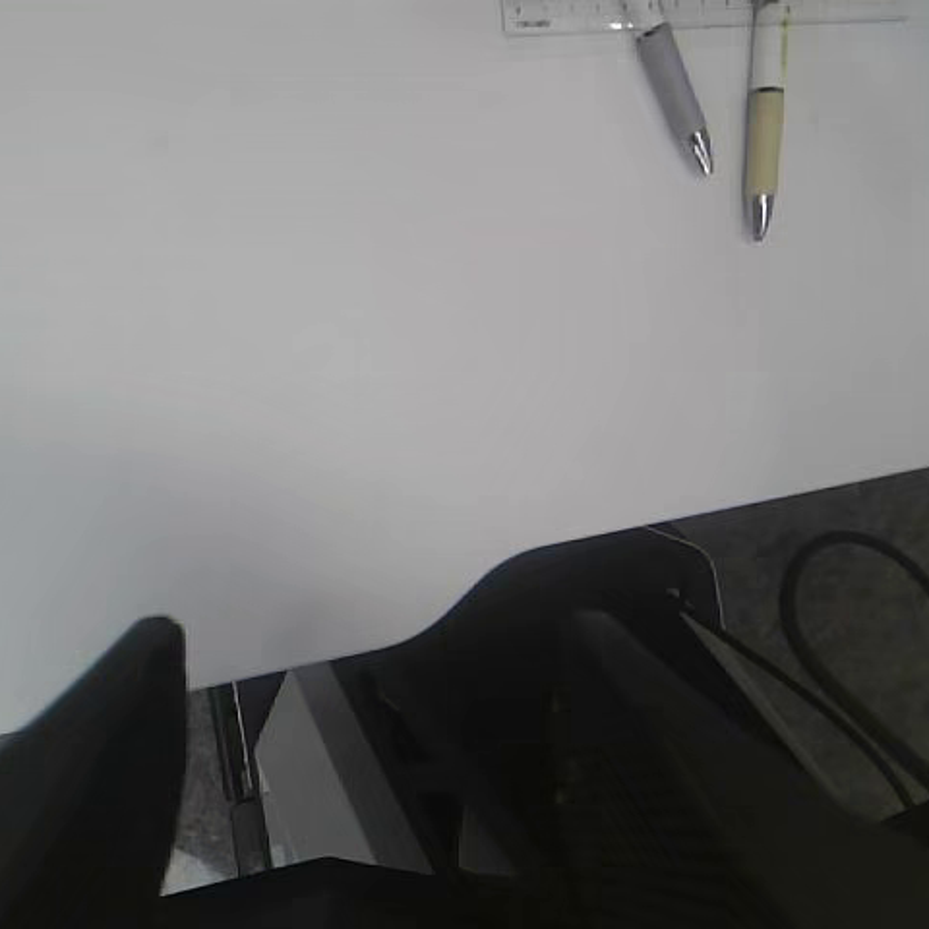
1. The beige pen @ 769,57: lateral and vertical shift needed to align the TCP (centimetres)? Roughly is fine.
You point straight at the beige pen @ 769,57 after moving 15 centimeters to the right and 8 centimeters up.
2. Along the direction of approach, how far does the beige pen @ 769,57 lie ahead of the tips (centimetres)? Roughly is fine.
In the pointing direction, the distance still to close between the jaws and the beige pen @ 769,57 is 28 centimeters.
